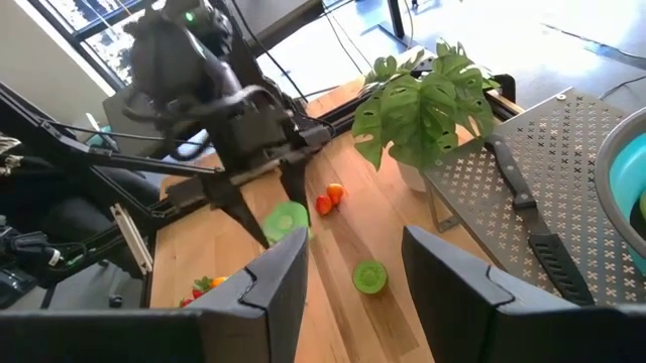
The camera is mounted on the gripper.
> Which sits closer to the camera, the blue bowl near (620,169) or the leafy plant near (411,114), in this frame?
the blue bowl
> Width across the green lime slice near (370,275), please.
approximately 4.6 centimetres
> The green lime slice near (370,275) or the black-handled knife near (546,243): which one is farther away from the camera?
the green lime slice
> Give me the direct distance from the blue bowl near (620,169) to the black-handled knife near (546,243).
approximately 8.1 centimetres
